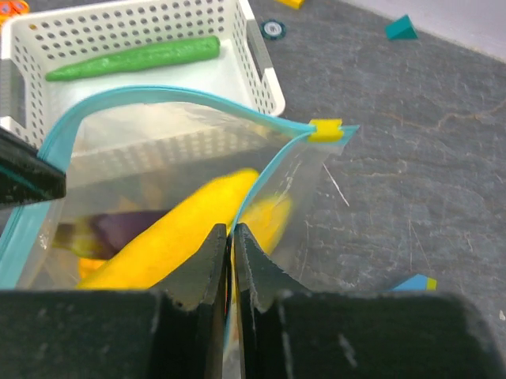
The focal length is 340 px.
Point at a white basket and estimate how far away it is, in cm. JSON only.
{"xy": [52, 39], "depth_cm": 43.6}
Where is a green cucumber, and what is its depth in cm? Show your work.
Location: (180, 51)
Edges: (47, 72), (219, 45)
Apparent size = sqrt((219 - 47)^2 + (72 - 45)^2) = 174 px
True size: about 23.3 cm
Distance = focal length * true size / apparent size = 340 * 23.3 / 174 = 45.5 cm
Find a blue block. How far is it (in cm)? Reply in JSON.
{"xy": [399, 31], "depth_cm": 51.3}
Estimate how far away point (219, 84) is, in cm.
47.6
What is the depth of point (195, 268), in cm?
9.3
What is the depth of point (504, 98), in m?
0.49
